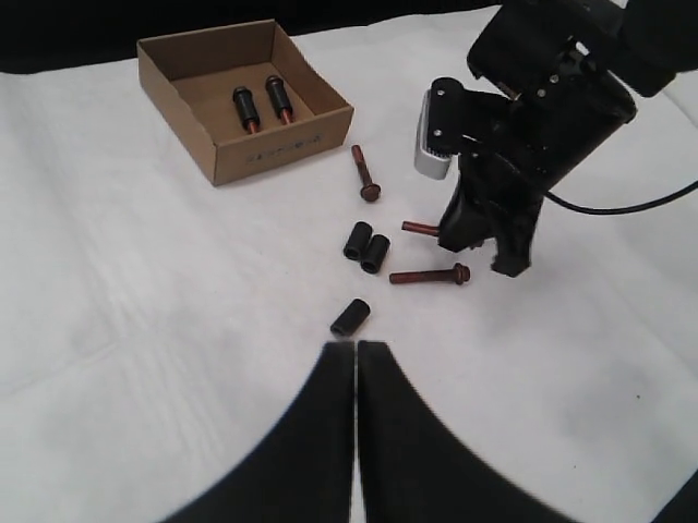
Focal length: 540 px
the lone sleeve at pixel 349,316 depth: 43 cm
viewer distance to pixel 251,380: 40 cm
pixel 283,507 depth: 6 cm
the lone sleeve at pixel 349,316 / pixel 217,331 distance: 10 cm
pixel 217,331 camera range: 41 cm
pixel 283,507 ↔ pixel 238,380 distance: 35 cm
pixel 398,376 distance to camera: 10 cm
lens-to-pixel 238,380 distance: 40 cm
